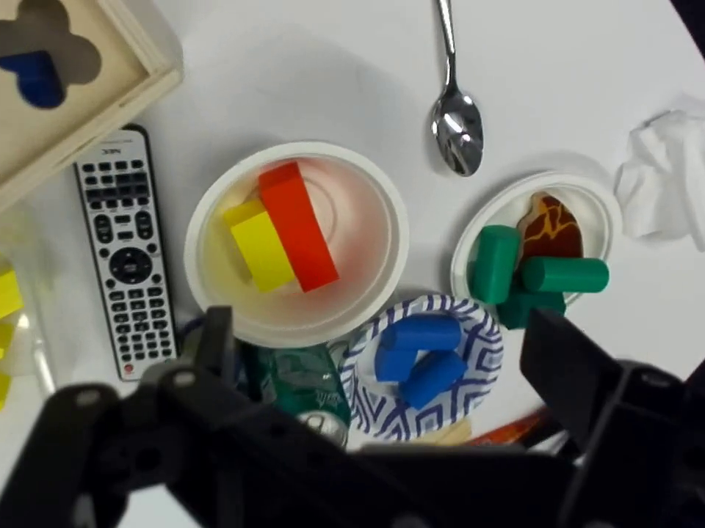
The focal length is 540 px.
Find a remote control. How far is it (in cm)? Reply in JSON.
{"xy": [131, 264], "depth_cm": 38.8}
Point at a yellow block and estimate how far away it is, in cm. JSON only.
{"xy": [263, 252], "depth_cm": 38.3}
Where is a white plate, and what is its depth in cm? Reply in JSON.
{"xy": [503, 213], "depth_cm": 43.7}
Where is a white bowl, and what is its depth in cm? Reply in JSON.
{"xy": [366, 257], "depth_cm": 39.9}
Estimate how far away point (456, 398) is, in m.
0.496
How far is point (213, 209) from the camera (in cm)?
34.8
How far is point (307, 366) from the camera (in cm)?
38.8
